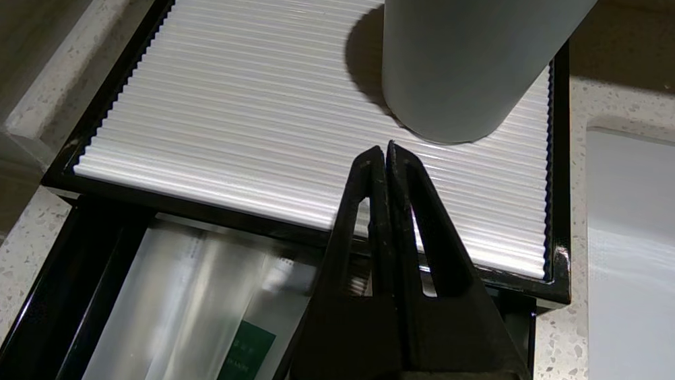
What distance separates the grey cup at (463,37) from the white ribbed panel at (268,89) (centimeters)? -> They're about 10.3 centimeters apart.
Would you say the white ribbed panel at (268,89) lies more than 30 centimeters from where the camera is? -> No
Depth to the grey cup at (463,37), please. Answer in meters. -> It's roughly 0.139 meters from the lens.
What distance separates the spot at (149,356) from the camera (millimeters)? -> Approximately 198 millimeters.
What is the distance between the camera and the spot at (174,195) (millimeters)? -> Roughly 186 millimeters.
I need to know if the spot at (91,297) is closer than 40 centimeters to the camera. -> Yes
